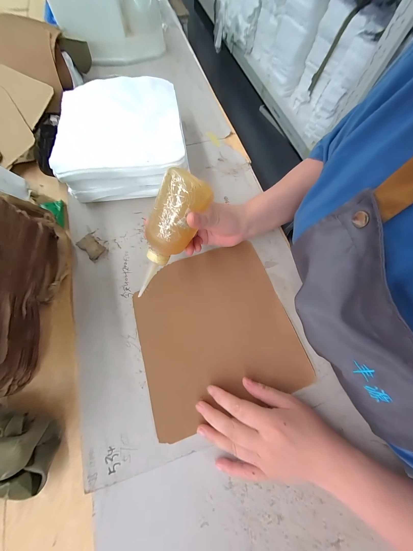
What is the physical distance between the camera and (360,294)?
7.31 inches

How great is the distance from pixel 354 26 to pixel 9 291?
1965 mm

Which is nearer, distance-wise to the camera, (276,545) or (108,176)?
(276,545)

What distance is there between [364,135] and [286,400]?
0.292 m

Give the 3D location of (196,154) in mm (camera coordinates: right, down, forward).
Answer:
(-21, -261, 425)

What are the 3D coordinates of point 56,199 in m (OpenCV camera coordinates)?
(-0.288, -0.146, 0.376)

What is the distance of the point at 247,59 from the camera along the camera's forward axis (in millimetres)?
1665

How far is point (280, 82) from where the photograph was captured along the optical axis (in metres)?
1.435

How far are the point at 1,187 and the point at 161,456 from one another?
47.8cm

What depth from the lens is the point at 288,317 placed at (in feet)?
1.007

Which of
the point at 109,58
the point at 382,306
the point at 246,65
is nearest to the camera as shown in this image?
the point at 382,306

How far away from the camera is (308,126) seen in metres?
1.253

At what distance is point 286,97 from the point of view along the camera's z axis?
146.4cm

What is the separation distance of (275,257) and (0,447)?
40.7 cm

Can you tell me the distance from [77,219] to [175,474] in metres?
0.415

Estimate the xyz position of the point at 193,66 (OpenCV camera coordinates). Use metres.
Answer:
(-0.036, -0.571, 0.537)

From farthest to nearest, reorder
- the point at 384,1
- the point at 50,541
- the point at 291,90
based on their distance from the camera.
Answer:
the point at 291,90 > the point at 384,1 > the point at 50,541

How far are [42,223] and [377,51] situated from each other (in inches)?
55.60

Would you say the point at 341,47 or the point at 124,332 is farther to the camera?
the point at 341,47

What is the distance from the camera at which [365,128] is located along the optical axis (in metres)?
0.183

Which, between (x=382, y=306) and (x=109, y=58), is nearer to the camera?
(x=382, y=306)

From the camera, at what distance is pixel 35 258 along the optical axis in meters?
0.305

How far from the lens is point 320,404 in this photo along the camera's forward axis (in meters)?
0.264
